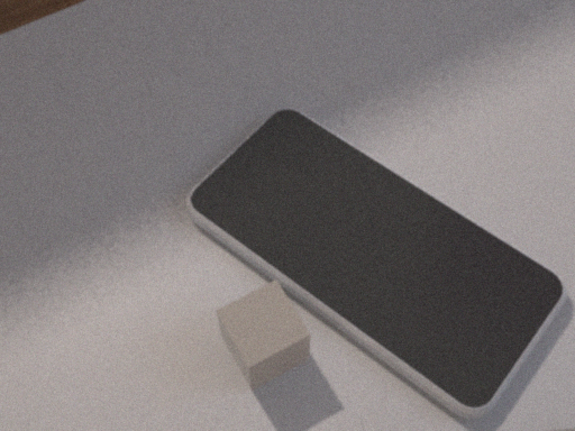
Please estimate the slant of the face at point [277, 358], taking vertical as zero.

Around 1°.

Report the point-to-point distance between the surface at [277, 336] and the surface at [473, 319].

Around 7.7 centimetres.

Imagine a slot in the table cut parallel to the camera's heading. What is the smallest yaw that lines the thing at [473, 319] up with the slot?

Around 51°.

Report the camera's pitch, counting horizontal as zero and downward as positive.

Around 59°.

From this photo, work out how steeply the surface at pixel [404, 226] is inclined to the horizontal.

Around 0°.

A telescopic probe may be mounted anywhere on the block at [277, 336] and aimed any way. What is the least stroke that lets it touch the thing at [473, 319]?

Around 0.8 centimetres.

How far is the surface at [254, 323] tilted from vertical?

Around 90°.

